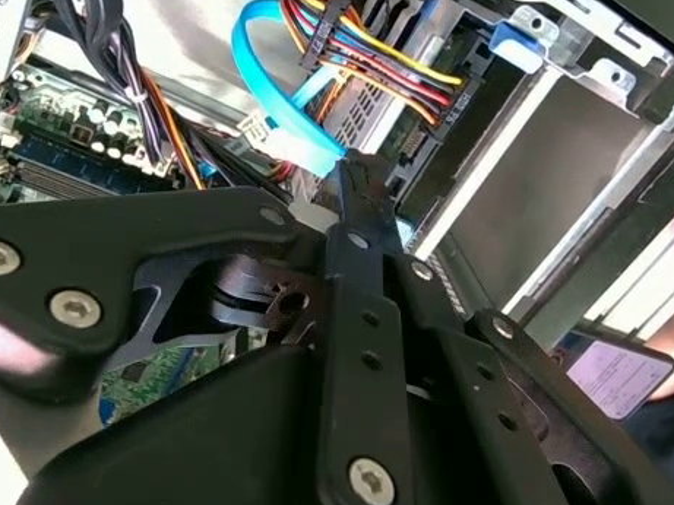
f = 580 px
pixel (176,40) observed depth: 31.6 cm
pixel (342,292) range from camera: 9.6 cm
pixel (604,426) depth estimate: 10.4 cm
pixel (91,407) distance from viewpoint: 7.2 cm
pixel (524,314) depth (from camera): 23.0 cm
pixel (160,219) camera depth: 9.4 cm
